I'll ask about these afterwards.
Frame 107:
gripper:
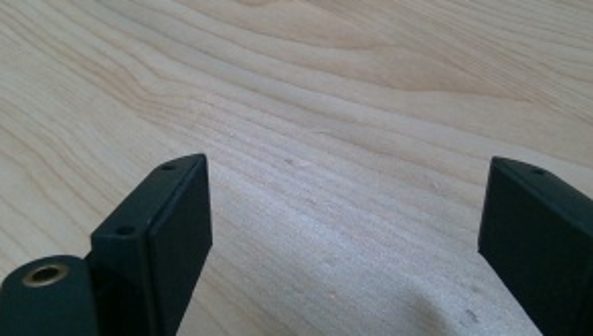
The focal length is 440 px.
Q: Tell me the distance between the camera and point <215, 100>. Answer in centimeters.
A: Looks like 16.3 cm.
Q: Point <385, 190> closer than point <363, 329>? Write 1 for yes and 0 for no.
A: 0
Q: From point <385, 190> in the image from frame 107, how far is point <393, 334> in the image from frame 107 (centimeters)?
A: It's about 4.4 cm.
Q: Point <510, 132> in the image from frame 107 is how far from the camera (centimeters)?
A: Its depth is about 15.2 cm.
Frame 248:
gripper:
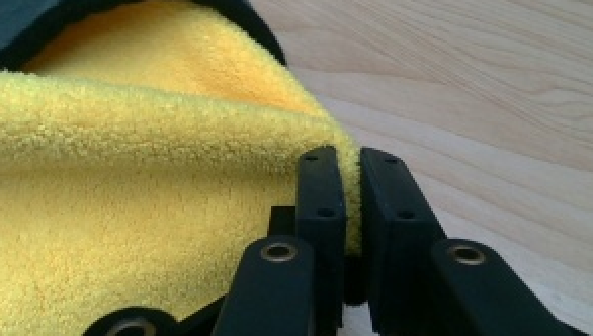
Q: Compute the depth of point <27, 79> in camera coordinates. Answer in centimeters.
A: Maybe 9.9 cm.
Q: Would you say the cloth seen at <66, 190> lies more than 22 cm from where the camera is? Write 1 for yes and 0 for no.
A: 0
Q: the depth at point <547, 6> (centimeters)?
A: The camera is 19.9 cm from point <547, 6>.
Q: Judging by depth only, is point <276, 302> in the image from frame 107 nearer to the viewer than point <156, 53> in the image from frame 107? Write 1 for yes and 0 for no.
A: 1
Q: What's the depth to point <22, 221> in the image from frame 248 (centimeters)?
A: Looks like 10.5 cm.
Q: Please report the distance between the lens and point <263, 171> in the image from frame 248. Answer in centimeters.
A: 11.3 cm from the camera.
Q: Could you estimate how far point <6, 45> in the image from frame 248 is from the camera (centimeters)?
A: 12.8 cm.
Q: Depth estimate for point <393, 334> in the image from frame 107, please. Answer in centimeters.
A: It's about 11.6 cm away.
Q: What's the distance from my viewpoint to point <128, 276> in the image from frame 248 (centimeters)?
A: Approximately 10.1 cm.
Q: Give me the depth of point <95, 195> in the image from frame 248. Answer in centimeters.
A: Its depth is about 10.9 cm.
